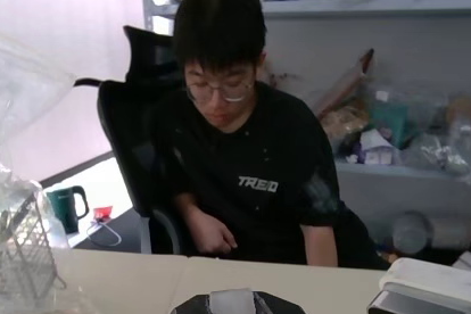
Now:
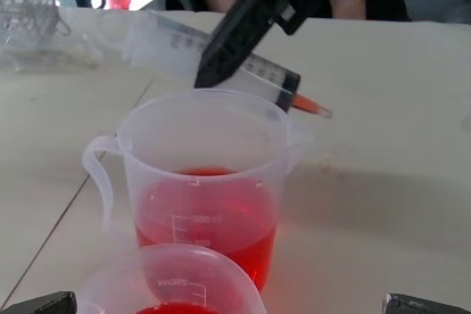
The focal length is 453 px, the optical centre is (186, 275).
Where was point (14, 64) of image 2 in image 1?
out of view
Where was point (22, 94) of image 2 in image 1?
out of view
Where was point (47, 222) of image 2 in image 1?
out of view
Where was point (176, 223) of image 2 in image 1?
out of view
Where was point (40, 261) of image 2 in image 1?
out of view
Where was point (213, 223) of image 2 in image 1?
out of view
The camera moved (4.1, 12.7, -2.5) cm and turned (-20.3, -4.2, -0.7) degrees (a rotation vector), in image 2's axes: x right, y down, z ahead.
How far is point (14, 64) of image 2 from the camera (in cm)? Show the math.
In image 1: out of view, so can't triangulate
Estimated depth ≈ 54.7 cm
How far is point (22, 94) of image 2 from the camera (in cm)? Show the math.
In image 1: out of view, so can't triangulate
Estimated depth ≈ 50.6 cm
